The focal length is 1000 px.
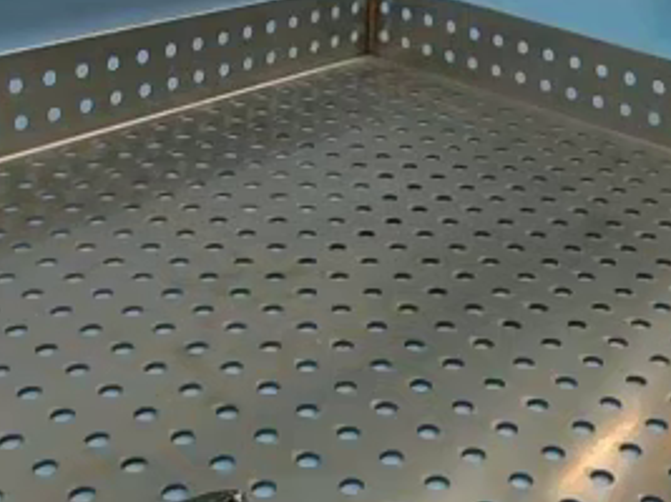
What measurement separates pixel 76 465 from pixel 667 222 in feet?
0.81

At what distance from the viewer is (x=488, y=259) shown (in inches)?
14.00

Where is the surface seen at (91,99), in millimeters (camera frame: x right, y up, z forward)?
(-100, 61, 439)

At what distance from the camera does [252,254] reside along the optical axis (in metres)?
0.35

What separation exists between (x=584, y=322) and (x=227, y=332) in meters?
0.11

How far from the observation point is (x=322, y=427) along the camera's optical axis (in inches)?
10.54

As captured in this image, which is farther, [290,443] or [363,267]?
[363,267]

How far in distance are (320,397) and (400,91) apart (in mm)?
258

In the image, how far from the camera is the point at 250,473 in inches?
9.95

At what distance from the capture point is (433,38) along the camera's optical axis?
0.51 metres

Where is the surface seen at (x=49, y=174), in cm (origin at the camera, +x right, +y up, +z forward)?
(-11.0, 2.8, 40.8)

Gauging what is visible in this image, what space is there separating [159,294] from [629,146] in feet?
0.76

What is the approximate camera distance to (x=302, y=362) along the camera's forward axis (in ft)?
0.97

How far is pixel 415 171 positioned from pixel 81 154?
0.14 meters

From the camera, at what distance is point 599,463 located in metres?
0.25

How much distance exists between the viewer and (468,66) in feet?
1.66

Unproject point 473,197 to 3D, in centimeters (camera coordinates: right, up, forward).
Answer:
(5.6, 2.1, 40.1)

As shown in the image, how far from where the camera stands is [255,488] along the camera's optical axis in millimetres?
249

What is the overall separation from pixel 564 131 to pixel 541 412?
0.710ft
